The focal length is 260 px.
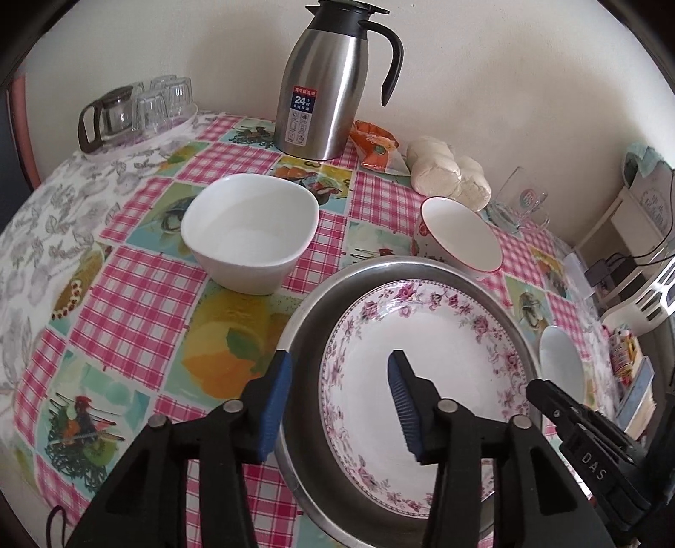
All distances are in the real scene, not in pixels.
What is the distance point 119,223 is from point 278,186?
0.208 m

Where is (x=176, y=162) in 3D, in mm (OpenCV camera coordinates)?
(-245, -176, 319)

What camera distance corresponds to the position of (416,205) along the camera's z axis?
0.375m

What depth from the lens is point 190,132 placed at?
384 millimetres

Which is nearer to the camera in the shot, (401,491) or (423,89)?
(401,491)

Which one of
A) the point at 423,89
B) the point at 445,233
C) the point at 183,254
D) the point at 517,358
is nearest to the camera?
the point at 517,358

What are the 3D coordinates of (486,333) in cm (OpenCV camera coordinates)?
(13.5, 5.2, 20.4)

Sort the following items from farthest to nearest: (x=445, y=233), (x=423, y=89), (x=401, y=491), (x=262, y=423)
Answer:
1. (x=423, y=89)
2. (x=445, y=233)
3. (x=401, y=491)
4. (x=262, y=423)

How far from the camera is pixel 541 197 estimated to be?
352mm

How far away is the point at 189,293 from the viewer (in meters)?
0.211

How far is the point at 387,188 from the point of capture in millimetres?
381

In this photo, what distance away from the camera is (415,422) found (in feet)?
0.231

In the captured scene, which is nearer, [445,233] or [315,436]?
[315,436]

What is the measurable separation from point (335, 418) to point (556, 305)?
0.447m

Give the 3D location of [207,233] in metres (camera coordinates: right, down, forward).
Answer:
(-0.120, -0.039, 0.219)

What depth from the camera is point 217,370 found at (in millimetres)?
179

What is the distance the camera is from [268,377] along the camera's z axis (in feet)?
0.297

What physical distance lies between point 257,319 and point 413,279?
13.4 cm

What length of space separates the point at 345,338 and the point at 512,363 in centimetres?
15.5

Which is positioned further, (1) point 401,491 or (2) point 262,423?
(1) point 401,491

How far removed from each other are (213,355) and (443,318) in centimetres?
19.6

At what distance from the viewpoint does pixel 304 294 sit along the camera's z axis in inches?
9.52

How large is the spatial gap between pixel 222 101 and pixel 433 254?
549 millimetres
